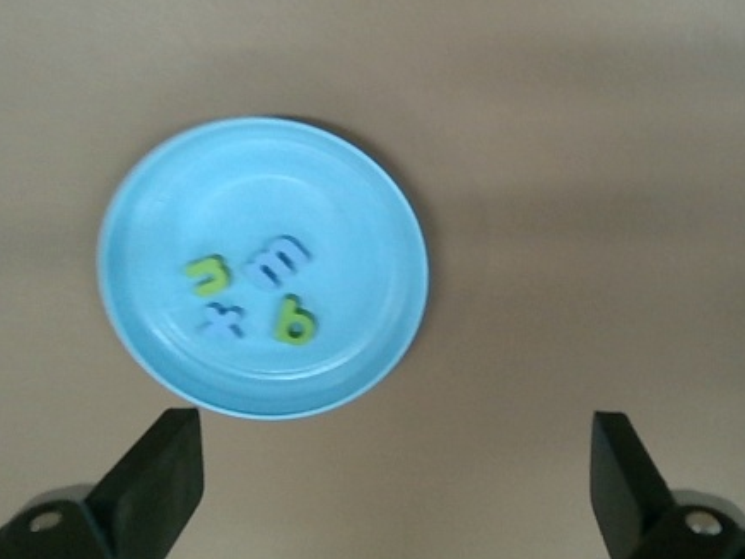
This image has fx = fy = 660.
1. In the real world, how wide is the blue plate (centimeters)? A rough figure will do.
20 centimetres
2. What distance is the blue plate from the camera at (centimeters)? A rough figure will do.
42 centimetres
